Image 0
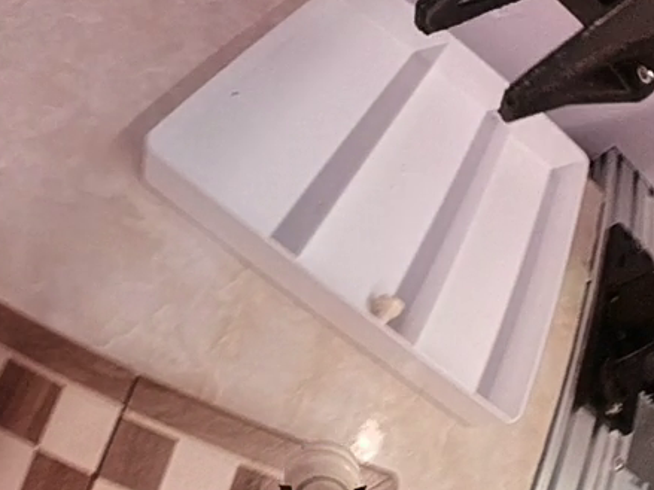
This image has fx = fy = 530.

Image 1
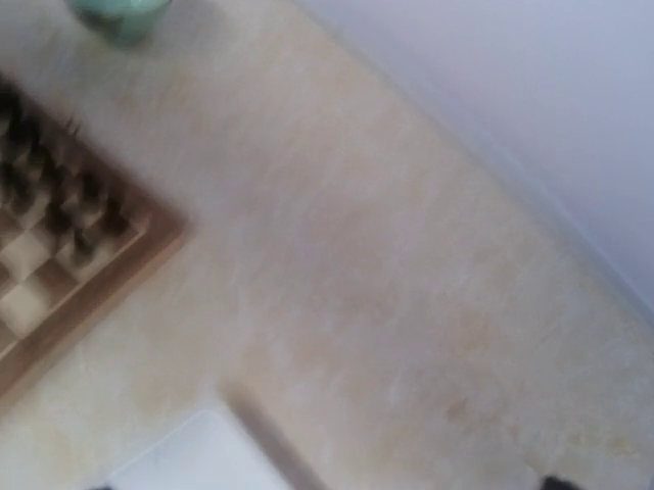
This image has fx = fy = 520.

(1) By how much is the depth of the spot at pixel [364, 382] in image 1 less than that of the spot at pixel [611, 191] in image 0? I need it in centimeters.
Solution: 11.3 centimetres
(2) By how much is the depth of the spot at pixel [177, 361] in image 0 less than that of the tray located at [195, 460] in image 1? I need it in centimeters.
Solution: 6.3 centimetres
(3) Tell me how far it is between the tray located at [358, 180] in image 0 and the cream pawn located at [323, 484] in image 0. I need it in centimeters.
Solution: 27.2 centimetres
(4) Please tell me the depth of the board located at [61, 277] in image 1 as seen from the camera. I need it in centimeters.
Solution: 33.7 centimetres
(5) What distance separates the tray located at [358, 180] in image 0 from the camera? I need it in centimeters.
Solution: 35.1 centimetres
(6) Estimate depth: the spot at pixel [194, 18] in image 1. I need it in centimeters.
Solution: 55.7 centimetres
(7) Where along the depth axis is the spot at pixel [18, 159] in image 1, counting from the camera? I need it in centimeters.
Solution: 37.6 centimetres
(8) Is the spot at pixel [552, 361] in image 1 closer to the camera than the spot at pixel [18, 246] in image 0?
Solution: no
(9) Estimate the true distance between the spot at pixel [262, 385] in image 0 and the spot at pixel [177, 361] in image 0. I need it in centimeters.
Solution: 4.8 centimetres
